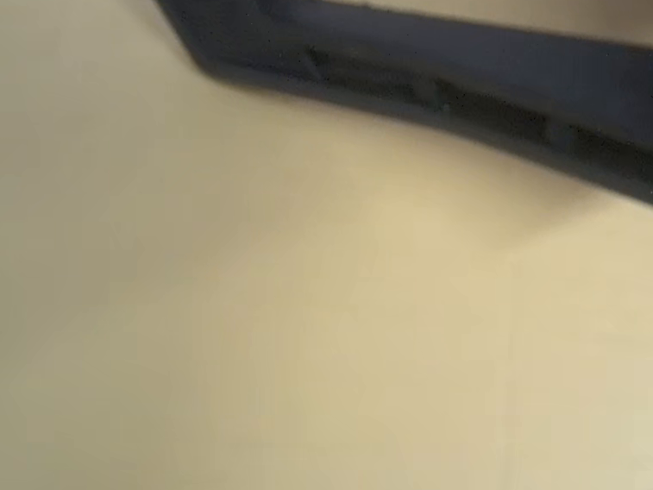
Please determine how far apart the surface at x=283, y=190 and the surface at x=391, y=200 are. Report lengths in centimeters. Tell me briefly.
roughly 1.4 centimetres

Guess how far the surface at x=592, y=292 is from the lens. Report lengths in centimeters. Tell me briefly.
Approximately 7.5 centimetres.

Check: the surface at x=283, y=190 nearer than 12 centimetres to camera?
Yes.

Give an estimate of the distance between the surface at x=380, y=246 and the surface at x=88, y=87. Report lengths in centimeters. Tell me briefly.
Just about 4.2 centimetres.

Determine whether the surface at x=88, y=87 is located at a distance greater than 16 centimetres from the camera.
No.

What's the depth to the surface at x=300, y=173, in centimeters? Tell me briefly.
Estimated at 8.0 centimetres.

